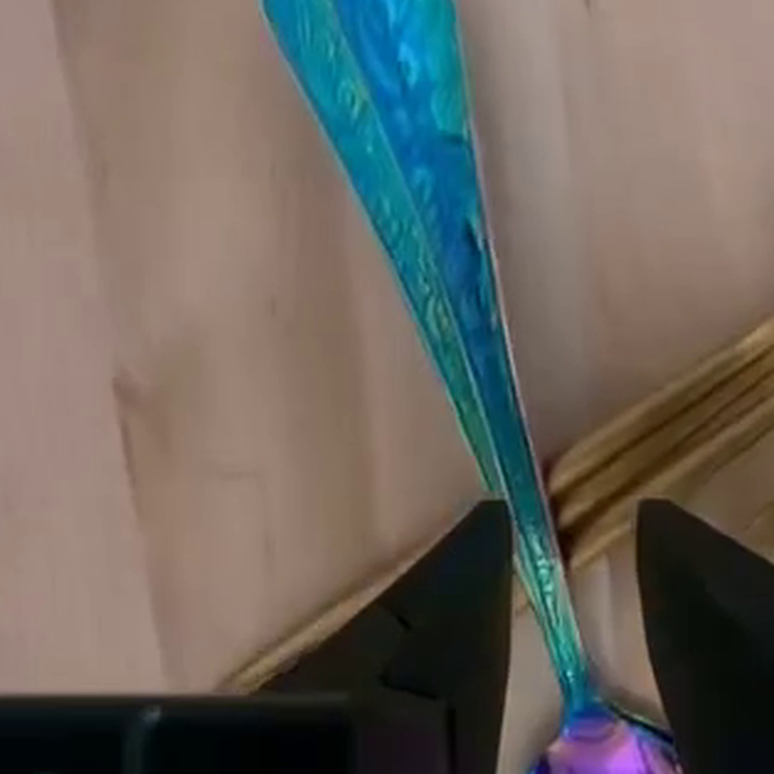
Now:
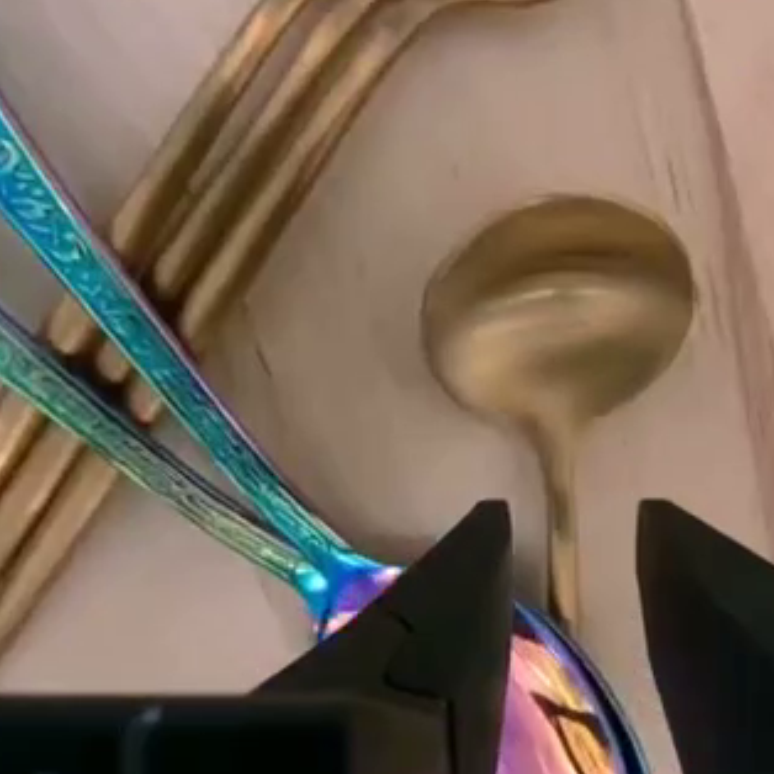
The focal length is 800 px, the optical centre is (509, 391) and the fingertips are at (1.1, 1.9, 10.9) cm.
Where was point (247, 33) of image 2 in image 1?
[753, 333]
